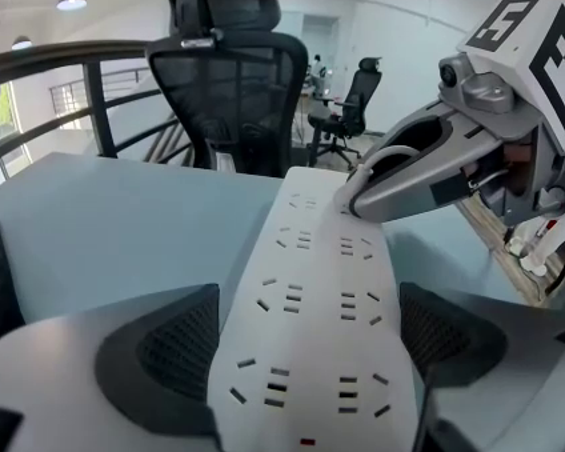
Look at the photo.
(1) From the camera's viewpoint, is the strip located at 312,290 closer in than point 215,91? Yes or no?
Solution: yes
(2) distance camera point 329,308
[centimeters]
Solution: 9.5cm
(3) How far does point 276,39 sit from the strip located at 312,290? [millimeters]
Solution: 513mm
